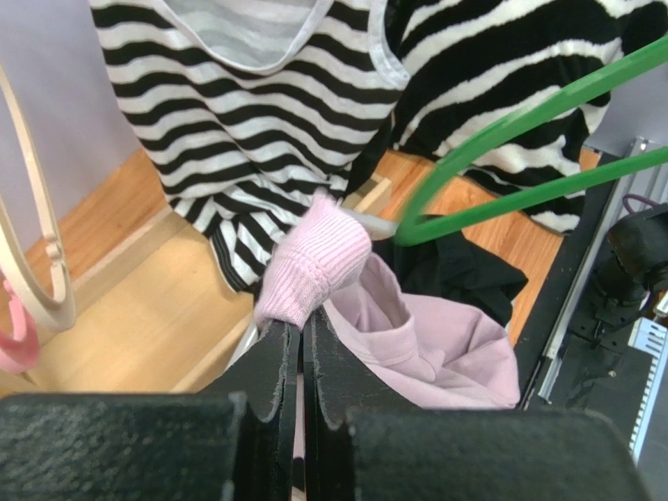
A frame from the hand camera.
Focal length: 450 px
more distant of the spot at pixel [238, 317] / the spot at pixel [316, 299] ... spot at pixel [238, 317]
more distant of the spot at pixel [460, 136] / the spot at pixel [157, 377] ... spot at pixel [460, 136]
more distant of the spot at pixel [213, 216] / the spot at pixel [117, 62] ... spot at pixel [213, 216]
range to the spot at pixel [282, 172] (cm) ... 60.1
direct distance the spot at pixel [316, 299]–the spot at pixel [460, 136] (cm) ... 64.2
